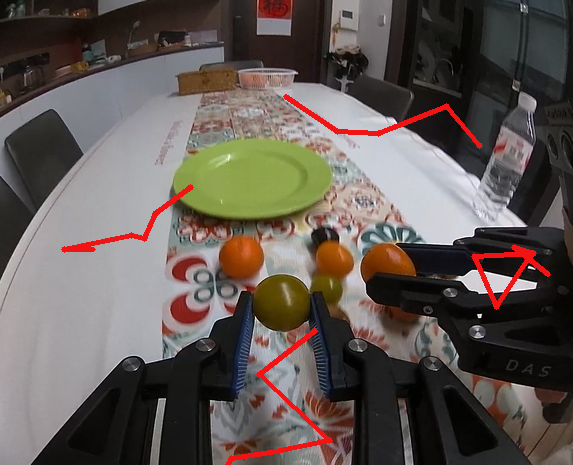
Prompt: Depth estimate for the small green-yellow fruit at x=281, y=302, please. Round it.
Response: 0.11 metres.

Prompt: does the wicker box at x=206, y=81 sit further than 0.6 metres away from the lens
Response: Yes.

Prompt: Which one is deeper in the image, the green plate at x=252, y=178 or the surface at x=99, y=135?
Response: The surface at x=99, y=135.

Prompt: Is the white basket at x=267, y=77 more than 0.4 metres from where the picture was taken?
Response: Yes.

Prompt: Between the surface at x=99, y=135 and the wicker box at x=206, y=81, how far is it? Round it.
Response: 0.89 metres.

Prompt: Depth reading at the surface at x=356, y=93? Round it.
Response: 0.86 metres.

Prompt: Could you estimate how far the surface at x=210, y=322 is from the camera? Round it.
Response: 0.18 metres.

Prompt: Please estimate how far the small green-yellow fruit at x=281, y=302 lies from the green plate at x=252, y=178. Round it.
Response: 0.25 metres.

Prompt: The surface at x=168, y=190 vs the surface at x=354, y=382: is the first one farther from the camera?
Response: Yes.

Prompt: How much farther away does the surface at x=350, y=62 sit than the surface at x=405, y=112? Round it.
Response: 1.08 metres.

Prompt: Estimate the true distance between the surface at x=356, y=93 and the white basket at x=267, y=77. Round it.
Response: 0.37 metres.

